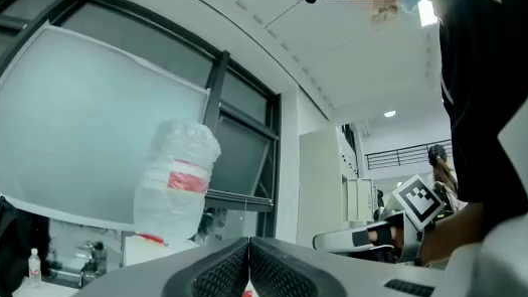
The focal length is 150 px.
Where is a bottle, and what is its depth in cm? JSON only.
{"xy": [183, 152], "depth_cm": 51.3}
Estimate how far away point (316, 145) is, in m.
1.57
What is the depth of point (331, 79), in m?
2.08
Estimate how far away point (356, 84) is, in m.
2.03
